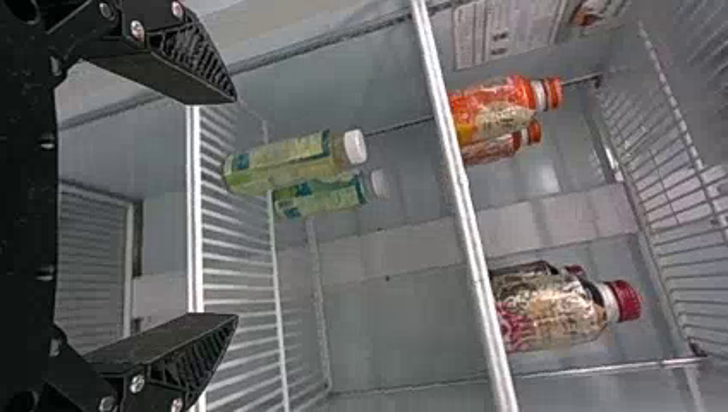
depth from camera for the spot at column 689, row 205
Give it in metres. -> The camera is 0.498 m from the spot at column 689, row 205.
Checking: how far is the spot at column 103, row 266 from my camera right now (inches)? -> About 31.4 in from the camera.
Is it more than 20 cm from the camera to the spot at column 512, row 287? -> Yes.
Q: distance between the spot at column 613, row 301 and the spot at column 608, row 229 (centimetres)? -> The distance is about 31.6 cm.
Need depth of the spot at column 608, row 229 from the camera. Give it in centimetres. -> It's about 60.5 cm away.
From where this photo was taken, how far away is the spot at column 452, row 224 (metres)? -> I'd say 0.672 m.
